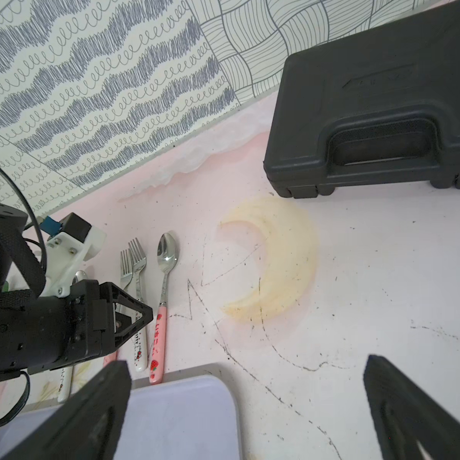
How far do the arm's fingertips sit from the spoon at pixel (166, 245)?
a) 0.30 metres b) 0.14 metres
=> a
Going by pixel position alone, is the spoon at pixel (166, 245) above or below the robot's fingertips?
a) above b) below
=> a
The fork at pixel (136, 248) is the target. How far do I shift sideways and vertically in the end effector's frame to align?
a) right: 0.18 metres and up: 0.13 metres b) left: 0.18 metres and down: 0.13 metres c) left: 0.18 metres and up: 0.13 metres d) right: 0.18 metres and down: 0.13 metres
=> b
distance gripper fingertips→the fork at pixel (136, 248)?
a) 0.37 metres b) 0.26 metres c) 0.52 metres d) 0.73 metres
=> a
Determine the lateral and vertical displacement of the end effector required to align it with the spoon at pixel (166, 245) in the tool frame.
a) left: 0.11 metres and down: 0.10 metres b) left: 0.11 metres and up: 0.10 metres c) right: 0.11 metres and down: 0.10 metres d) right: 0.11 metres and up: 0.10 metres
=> a
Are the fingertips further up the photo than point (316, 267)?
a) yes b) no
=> b
